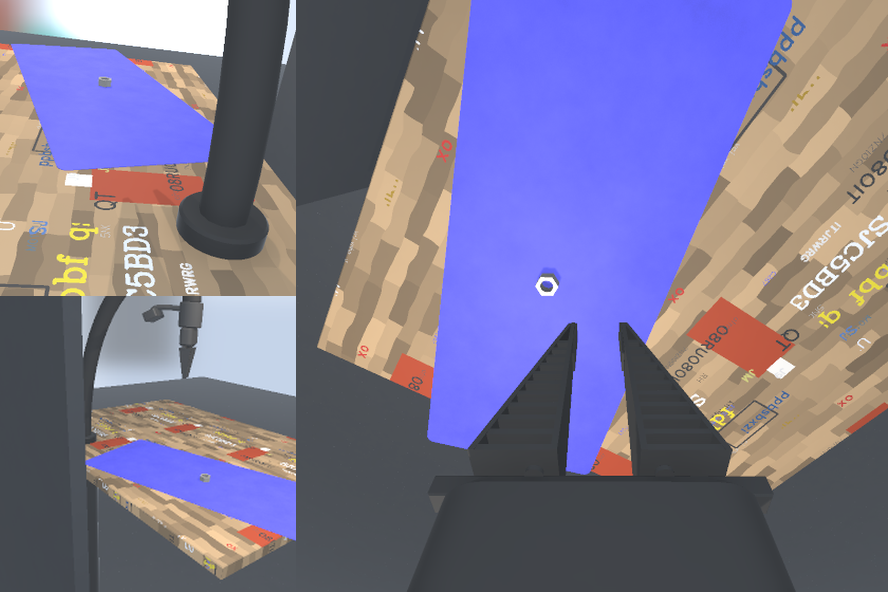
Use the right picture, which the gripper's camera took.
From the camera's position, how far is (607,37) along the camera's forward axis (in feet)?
1.085

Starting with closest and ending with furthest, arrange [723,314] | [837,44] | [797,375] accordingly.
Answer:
[837,44], [723,314], [797,375]

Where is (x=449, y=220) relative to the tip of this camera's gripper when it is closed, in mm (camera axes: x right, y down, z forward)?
(-175, -109, 244)

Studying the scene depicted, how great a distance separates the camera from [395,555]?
2.128 metres

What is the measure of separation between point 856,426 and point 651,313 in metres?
0.396

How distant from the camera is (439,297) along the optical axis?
18.29 inches

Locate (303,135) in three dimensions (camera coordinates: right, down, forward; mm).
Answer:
(-546, -306, 651)

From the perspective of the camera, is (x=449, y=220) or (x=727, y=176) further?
(x=449, y=220)

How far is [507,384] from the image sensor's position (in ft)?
1.732

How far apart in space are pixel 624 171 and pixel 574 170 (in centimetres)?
5.6

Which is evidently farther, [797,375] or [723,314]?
[797,375]

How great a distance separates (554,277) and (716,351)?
0.253 meters

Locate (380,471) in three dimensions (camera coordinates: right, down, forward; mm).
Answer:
(-1088, 903, 1771)

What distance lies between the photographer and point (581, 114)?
361mm

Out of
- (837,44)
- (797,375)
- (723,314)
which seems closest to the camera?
(837,44)

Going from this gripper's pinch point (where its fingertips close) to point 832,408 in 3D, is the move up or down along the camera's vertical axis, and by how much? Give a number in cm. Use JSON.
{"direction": "down", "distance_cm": 15.7}

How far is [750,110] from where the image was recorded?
0.355 m

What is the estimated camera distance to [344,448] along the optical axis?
1703 millimetres

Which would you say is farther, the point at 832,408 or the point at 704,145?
the point at 832,408

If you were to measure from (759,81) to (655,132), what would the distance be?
11.0cm

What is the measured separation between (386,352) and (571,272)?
1.011ft

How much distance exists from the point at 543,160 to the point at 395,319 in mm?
306

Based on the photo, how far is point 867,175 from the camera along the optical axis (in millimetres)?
379

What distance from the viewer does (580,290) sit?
45.2 centimetres

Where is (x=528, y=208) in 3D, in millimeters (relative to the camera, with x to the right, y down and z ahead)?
(-75, -103, 407)

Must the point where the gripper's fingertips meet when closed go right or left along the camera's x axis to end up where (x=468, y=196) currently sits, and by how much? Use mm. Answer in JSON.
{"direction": "left", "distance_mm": 148}

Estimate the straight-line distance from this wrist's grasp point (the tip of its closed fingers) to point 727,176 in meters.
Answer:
0.300
